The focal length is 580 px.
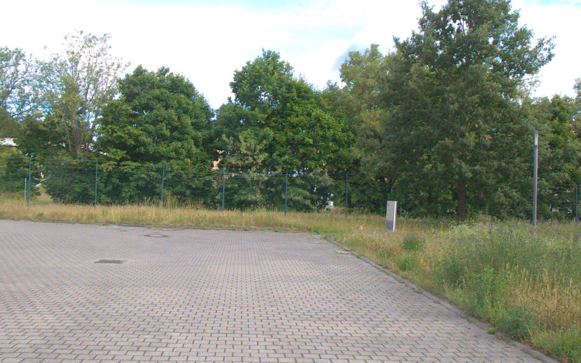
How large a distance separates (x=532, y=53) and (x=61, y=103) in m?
28.2

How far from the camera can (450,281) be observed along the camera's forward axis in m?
8.83

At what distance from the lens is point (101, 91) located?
4322 centimetres

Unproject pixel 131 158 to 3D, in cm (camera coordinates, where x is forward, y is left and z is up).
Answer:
(3949, 1082, 150)

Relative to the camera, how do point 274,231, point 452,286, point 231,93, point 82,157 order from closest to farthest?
point 452,286 < point 274,231 < point 82,157 < point 231,93

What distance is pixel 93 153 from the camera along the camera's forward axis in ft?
142

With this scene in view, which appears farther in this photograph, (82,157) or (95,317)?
(82,157)

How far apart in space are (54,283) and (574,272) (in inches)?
299

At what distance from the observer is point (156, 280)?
10100 millimetres

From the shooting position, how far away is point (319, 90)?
44.8 meters

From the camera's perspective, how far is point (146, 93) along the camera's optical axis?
136 ft

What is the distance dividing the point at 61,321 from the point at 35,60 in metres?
40.2

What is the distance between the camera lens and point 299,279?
415 inches

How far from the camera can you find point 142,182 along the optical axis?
38.2m

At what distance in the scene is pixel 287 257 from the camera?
13.9 m

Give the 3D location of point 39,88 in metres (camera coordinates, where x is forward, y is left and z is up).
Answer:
(39.78, 17.15, 6.11)

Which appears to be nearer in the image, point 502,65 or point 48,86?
point 502,65

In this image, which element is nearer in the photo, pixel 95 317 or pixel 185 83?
pixel 95 317

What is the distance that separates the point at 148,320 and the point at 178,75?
36378 mm

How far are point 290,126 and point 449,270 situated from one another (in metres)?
32.5

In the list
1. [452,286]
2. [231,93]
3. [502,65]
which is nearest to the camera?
[452,286]

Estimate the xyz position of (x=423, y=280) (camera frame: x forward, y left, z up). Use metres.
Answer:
(9.86, -2.23, -1.59)

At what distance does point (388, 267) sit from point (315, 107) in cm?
3065
